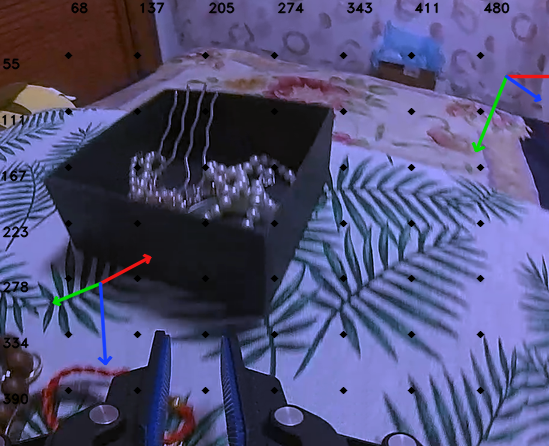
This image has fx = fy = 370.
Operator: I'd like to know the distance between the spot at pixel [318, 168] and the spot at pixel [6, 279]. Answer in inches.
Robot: roughly 8.1 in
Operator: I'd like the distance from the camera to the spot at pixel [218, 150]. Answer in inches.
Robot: I'd estimate 10.2 in.
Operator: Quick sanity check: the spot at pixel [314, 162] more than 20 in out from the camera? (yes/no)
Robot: No
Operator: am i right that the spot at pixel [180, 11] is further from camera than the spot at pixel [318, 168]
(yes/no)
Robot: Yes
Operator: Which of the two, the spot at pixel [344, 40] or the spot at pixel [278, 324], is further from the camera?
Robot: My answer is the spot at pixel [344, 40].
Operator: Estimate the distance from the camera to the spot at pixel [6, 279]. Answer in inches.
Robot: About 7.3 in.
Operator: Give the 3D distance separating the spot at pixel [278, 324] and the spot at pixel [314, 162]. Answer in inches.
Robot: 3.4 in or so.
